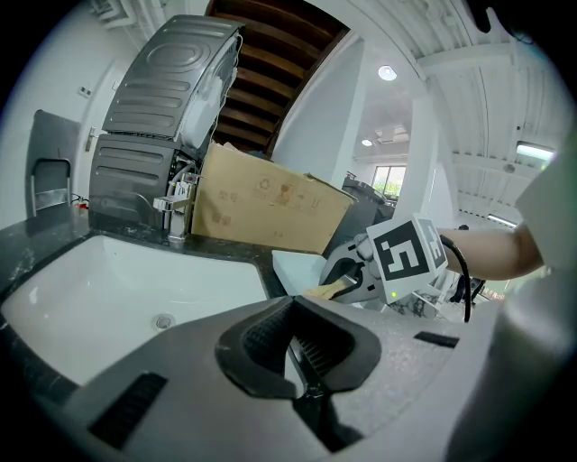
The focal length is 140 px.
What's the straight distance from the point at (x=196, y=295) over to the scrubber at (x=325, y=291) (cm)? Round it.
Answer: About 23 cm.
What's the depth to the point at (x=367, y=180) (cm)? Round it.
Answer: About 495 cm.
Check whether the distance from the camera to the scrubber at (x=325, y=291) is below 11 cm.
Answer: No.
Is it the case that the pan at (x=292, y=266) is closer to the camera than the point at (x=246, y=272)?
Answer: No.
